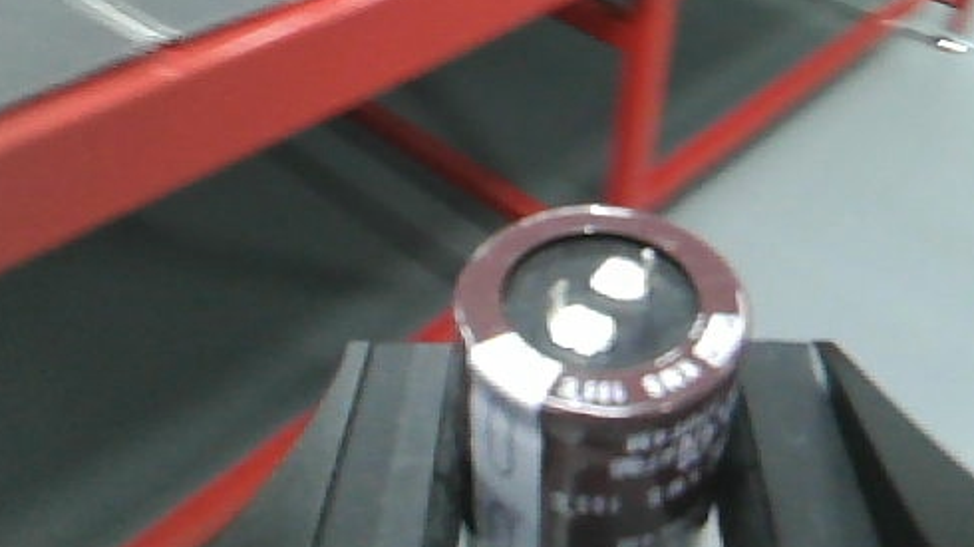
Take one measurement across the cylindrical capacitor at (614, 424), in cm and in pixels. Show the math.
Physical span ≈ 2.8 cm
Edge pixels: (470, 433), (728, 417)
Span in pixels = sqrt((728 - 470)^2 + (433 - 417)^2) = 258 px
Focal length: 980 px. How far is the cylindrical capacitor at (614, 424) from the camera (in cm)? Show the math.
Depth = focal length * physical span / span in pixels = 980 * 2.8 / 258 = 10.6 cm
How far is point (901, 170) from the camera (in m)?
1.895
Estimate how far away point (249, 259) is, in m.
1.621
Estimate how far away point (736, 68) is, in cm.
218.9
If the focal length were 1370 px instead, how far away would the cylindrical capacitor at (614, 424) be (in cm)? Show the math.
Depth = focal length * physical span / span in pixels = 1370 * 2.8 / 258 = 14.9 cm
